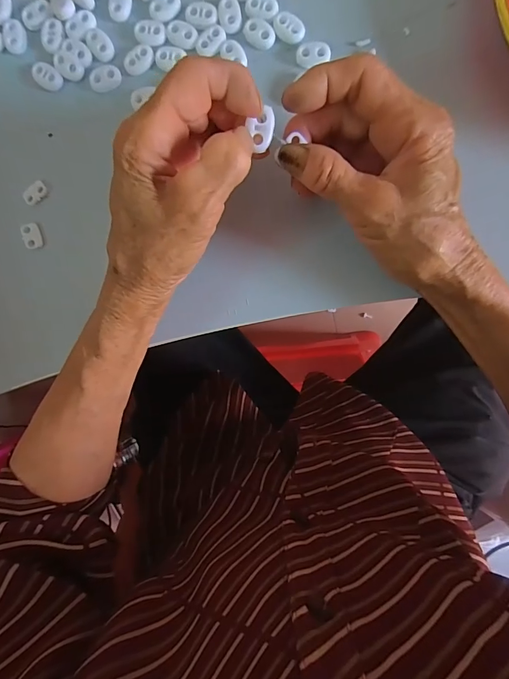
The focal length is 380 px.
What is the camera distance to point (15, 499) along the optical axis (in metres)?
0.245

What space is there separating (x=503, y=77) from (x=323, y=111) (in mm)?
134

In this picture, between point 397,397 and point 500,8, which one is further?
point 397,397

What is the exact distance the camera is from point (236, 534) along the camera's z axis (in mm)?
280

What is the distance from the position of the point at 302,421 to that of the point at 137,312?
26.1cm

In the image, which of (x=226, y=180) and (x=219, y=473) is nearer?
(x=226, y=180)

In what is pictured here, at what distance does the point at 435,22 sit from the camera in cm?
24.4

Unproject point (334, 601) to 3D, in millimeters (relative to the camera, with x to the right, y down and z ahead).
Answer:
(43, 141, 202)

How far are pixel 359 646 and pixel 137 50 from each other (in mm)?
376

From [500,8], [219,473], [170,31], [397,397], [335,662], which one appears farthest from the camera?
[397,397]

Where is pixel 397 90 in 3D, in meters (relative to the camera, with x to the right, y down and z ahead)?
(0.068, -0.119, 0.180)

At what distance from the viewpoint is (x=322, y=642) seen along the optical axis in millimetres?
177

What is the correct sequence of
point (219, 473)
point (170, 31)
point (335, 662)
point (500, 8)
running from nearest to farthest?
point (335, 662) → point (500, 8) → point (170, 31) → point (219, 473)

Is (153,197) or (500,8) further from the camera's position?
(500,8)

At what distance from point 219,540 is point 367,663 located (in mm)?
134

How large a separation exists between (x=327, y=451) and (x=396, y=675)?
170mm

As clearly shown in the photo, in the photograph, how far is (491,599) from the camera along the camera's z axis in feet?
0.672

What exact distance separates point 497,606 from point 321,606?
9.5 cm

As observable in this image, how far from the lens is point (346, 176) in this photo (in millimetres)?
191

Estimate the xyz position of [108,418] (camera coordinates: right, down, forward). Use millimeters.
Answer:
(-98, 53, 253)

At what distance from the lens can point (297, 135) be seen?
0.658 ft

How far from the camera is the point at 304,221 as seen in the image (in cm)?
26.5

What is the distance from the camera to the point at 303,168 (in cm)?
19.8
